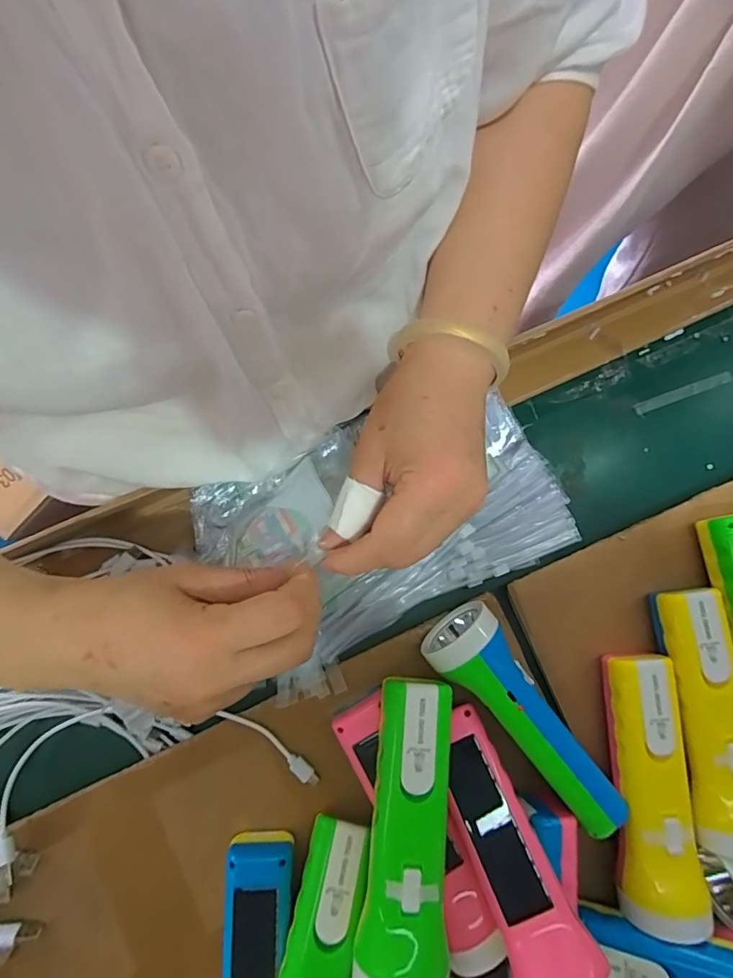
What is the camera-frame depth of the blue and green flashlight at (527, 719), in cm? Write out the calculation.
Edge pixels: (445, 615), (611, 836)
Physical size across the line of sight ≈ 18.1 cm
Size in pixels = √((611 - 445)² + (836 - 615)²) = 276 px
Focal length ≈ 500 px
Depth = focal length × physical size / size in pixels = 500 × 18.1 / 276 = 32.8 cm
